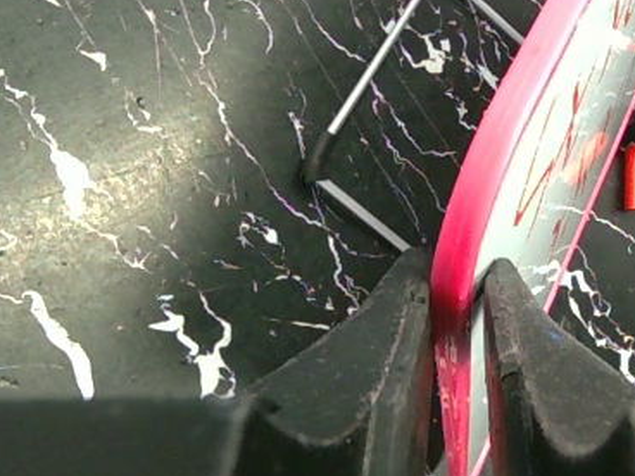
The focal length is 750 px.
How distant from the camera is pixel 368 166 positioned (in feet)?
1.227

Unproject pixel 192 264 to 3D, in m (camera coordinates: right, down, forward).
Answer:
(-0.051, 0.011, 0.335)

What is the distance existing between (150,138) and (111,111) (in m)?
0.019

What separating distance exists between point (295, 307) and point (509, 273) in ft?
0.755

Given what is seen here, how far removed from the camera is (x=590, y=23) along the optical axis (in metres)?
0.132

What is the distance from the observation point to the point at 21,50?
0.321 meters

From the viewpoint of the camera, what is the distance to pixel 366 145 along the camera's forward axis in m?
0.375

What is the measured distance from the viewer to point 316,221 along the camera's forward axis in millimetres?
359

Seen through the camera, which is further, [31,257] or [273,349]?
[273,349]

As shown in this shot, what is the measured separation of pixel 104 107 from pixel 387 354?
264 mm

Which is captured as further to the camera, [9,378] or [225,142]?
[225,142]

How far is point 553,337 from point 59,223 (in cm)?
25.9

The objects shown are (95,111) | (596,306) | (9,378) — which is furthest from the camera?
(596,306)

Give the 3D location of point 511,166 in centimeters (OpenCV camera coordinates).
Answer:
(3.0, -1.1, 11.4)

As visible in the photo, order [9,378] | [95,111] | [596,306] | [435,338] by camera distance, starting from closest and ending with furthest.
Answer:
[435,338] → [9,378] → [95,111] → [596,306]

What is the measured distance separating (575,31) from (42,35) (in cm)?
26.2

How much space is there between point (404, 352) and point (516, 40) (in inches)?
14.58

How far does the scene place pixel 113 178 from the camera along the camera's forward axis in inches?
12.90

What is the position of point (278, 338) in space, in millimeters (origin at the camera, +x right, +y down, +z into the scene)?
(-15, 44, 345)

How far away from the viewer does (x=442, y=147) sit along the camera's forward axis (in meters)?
0.393

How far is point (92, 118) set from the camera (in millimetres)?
328

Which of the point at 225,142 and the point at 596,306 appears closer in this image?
the point at 225,142

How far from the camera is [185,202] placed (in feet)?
1.106
